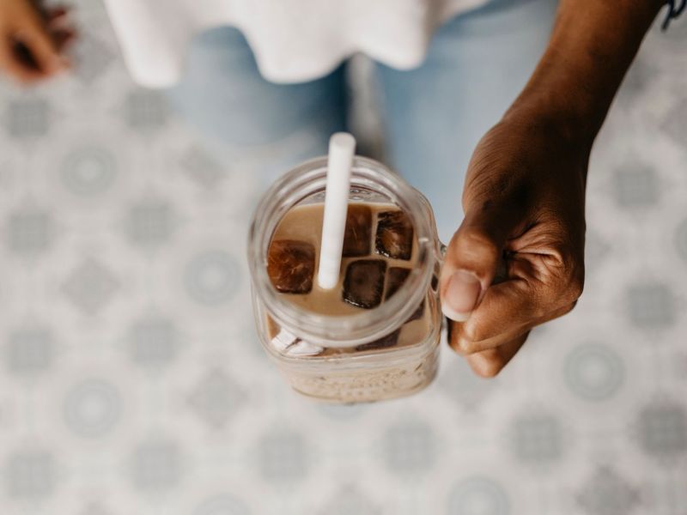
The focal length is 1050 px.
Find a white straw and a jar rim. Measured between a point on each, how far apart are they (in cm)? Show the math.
White straw: at (336, 208), depth ≈ 36.2 cm
Jar rim: at (363, 319), depth ≈ 38.0 cm
Offset across the image ≈ 4.1 cm
Depth offset = 38.0 − 36.2 = 1.8 cm
Distance = √(offset across the image² + depth offset²) = √(4.1² + 1.8²) = 4.5 cm
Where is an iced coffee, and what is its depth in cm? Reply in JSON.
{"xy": [356, 300], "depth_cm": 39.6}
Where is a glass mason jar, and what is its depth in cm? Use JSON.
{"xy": [363, 332], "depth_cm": 38.4}
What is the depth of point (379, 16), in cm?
48.0
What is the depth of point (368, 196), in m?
0.426
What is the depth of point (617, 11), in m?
0.471
